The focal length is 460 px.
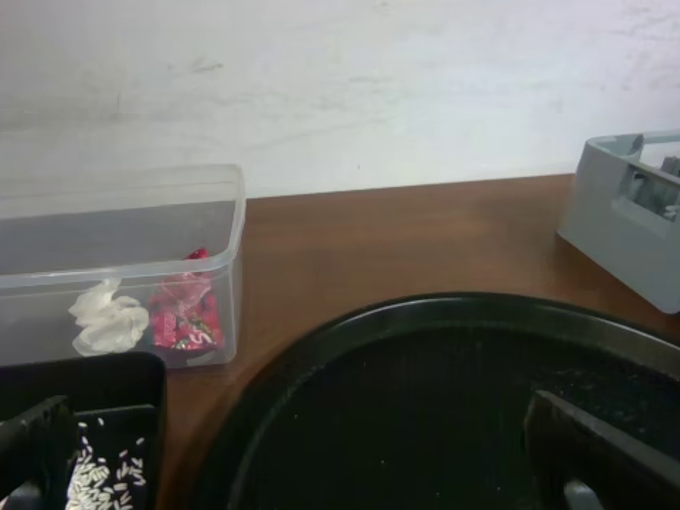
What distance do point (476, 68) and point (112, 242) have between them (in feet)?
1.55

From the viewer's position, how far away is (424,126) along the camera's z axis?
23.77 inches

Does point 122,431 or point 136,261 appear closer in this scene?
point 122,431

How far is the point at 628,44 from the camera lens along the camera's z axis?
1.961 feet

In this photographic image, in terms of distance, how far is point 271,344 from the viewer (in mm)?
363

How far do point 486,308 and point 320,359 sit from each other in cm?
14.3

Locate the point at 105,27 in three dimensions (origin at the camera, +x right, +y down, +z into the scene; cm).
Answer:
(-25.6, -24.8, 48.0)

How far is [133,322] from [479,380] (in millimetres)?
242

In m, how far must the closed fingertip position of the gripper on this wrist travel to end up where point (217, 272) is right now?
0.21

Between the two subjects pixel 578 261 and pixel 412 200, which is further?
pixel 412 200

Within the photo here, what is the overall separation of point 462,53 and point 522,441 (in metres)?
0.46

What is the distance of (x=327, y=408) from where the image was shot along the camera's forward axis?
30.5 cm

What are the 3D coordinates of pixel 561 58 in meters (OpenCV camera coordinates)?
(0.275, -0.245, 0.592)

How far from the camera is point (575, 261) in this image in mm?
474

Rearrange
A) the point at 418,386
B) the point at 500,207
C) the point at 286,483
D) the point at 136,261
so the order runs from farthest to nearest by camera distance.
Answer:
the point at 500,207 > the point at 136,261 > the point at 418,386 > the point at 286,483

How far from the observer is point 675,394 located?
31.8cm

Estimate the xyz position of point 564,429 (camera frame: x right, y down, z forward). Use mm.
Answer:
(40, 31, 85)

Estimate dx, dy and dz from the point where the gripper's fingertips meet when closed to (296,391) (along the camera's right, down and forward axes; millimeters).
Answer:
(-22, 61, 224)

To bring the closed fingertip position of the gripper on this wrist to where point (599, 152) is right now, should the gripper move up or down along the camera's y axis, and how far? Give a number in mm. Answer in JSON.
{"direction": "up", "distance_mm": 131}

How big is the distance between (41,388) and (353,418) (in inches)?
8.23

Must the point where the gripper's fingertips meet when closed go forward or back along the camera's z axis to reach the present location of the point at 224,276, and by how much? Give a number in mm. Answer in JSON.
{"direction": "forward", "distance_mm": 198}

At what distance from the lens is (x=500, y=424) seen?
0.972ft

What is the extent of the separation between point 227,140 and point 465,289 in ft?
1.11

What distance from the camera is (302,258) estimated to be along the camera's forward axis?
1.566 feet

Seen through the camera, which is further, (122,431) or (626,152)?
(626,152)

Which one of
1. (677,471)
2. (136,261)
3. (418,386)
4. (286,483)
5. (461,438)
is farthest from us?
(136,261)

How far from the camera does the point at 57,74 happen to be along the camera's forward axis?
492mm
